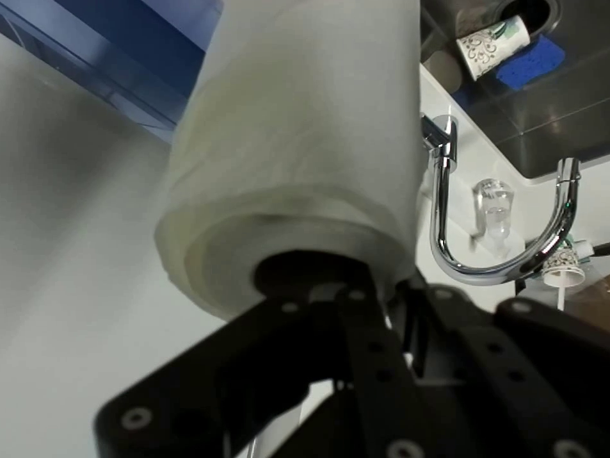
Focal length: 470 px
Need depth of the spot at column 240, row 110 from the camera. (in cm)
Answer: 15.1cm.
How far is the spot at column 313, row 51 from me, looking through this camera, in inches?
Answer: The spot at column 313, row 51 sits about 6.2in away.
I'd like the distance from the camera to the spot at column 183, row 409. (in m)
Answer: Estimated at 0.086m.
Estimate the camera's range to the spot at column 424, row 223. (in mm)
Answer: About 945mm.
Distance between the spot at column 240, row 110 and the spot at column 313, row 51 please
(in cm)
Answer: The distance is about 3.2cm.
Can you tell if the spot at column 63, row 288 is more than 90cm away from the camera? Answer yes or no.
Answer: no
